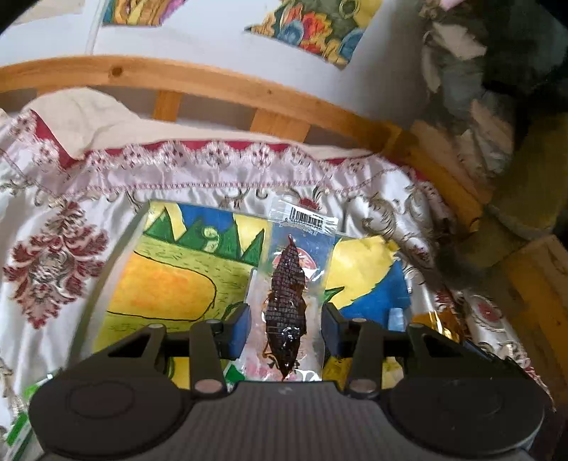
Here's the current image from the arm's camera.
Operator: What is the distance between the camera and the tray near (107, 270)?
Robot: 24.2 centimetres.
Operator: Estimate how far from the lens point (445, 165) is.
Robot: It's about 49.4 centimetres away.
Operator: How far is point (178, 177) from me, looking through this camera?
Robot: I'd estimate 38.3 centimetres.
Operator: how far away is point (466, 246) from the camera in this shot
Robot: Roughly 30.1 centimetres.
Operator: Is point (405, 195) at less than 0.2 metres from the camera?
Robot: no
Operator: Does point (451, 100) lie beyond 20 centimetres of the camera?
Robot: yes
